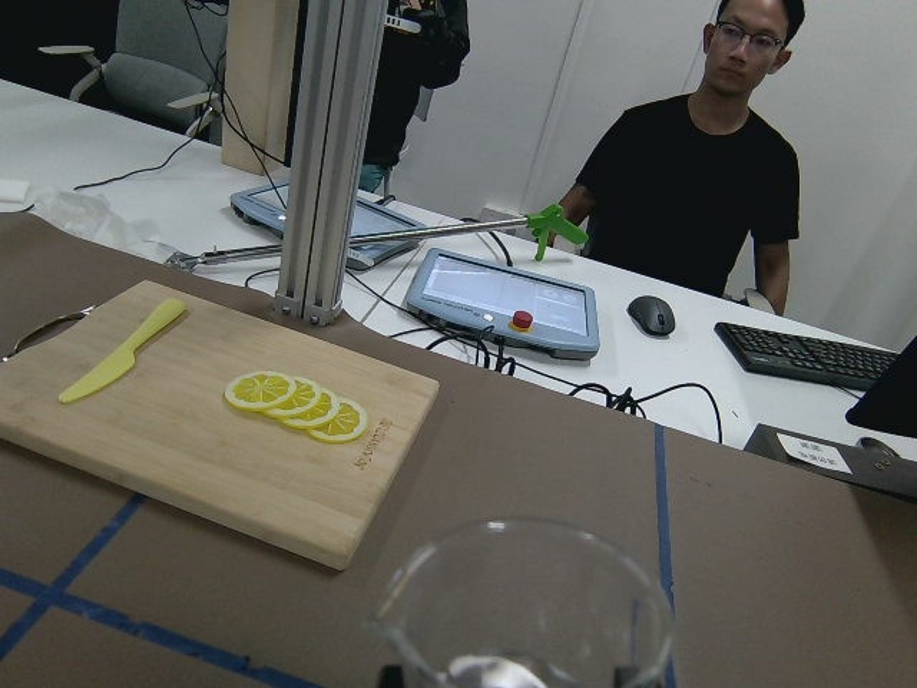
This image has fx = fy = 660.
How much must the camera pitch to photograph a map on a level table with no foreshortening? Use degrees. 59
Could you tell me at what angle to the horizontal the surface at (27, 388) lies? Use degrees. 0
